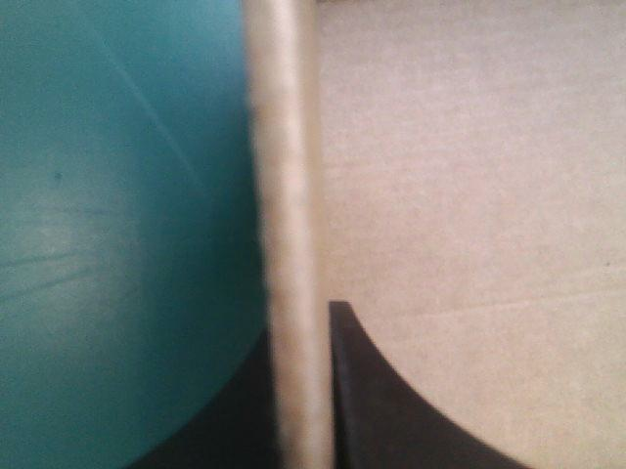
Looking at this photo, what's the depth of the surface at <476, 197>? Use mm. No need to be exact. -> The camera sees the surface at <476, 197> at a depth of 135 mm.
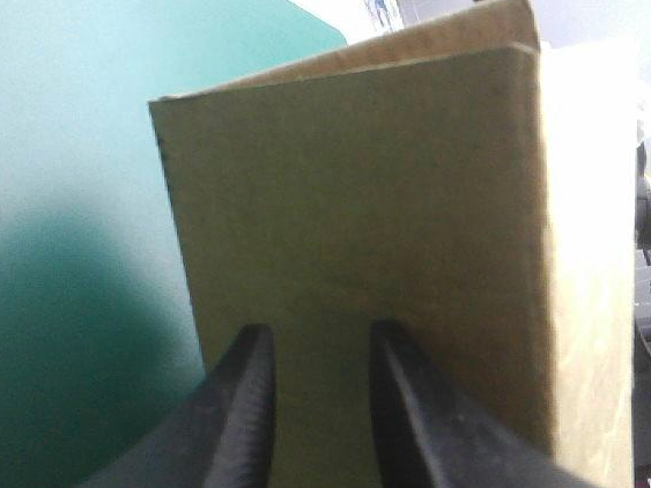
Looking at this photo, what's the depth of the surface at <81, 472>? Use mm. No need to be exact. -> The camera sees the surface at <81, 472> at a depth of 314 mm.
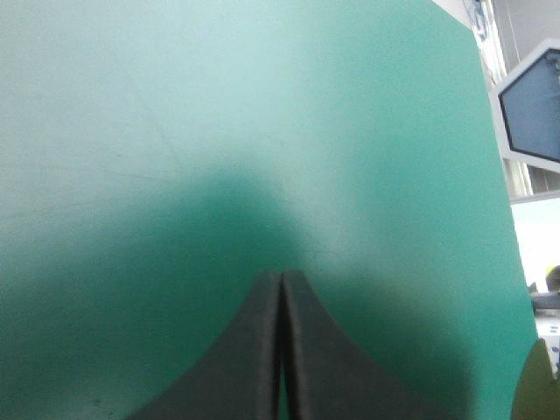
Looking at this photo, what's the depth of the surface at <195, 159>? Use mm. No need to be exact. -> The camera sees the surface at <195, 159> at a depth of 300 mm.
